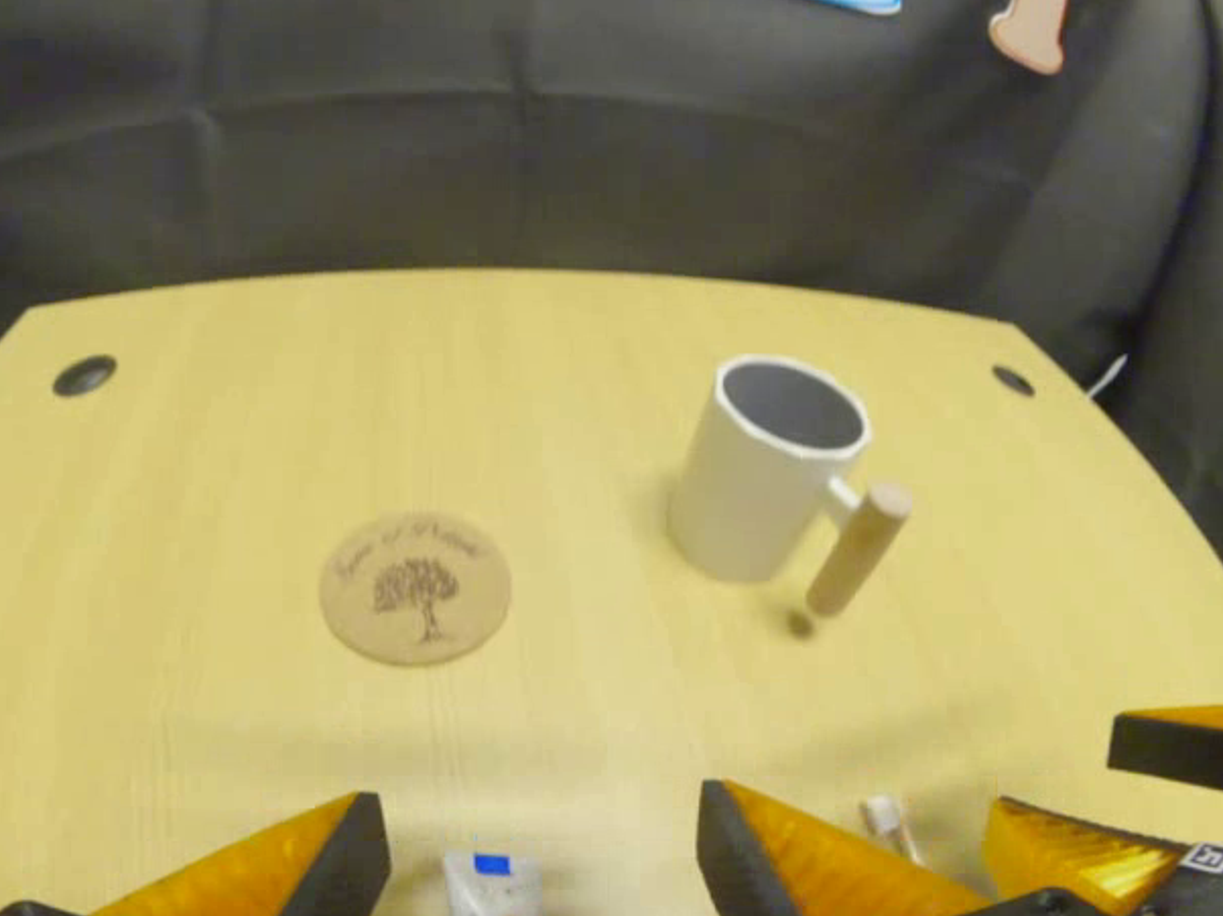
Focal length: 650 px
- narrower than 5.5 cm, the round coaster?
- no
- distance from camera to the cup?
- 27 cm
